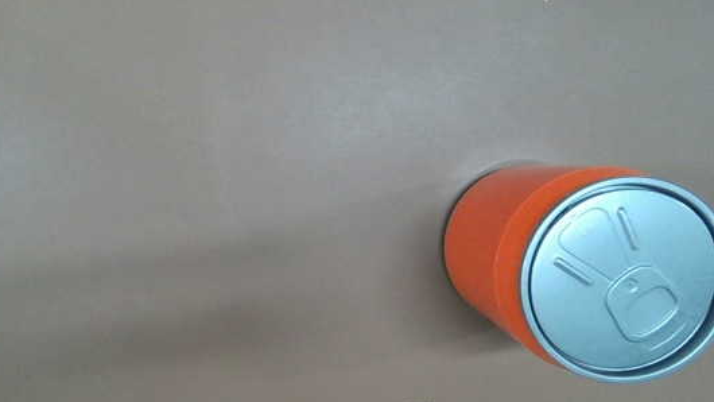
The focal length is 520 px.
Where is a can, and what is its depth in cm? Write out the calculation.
Position in the image: (588, 261)
Opposite edges: (576, 373), (582, 168)
Size in the image = √((582 - 576)² + (373 - 168)²) = 205 px
Real size ≈ 16.7 cm
Depth = focal length × real size / size in the image = 520 × 16.7 / 205 = 42.4 cm
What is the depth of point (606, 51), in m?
0.583
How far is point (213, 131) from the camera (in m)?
0.612
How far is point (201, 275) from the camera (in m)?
0.634
